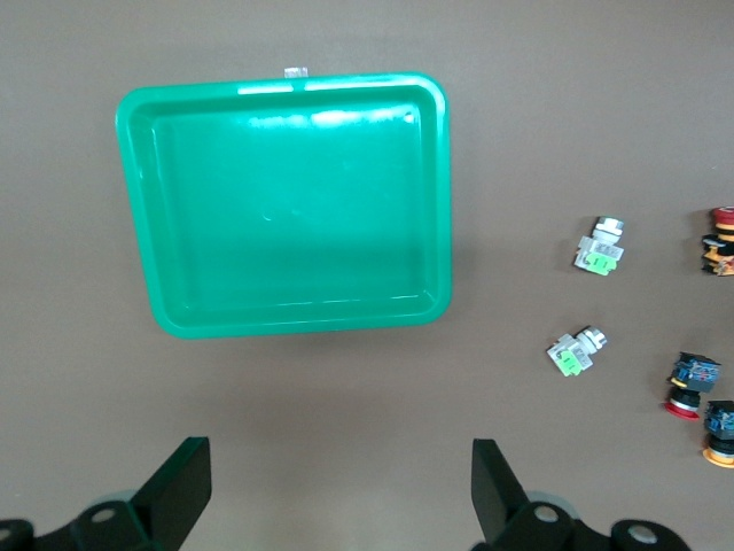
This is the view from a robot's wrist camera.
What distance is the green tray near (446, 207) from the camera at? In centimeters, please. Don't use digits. forty-eight centimetres
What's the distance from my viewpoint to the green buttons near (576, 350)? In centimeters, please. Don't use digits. fifty-two centimetres
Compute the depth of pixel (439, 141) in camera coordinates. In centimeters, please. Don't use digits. forty-six centimetres
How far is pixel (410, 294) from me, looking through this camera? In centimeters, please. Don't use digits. fifty-two centimetres
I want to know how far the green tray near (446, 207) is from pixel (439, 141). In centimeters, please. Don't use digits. seven centimetres
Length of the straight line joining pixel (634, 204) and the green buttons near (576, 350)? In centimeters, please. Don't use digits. eighteen centimetres
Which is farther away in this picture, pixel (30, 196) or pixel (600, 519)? pixel (600, 519)
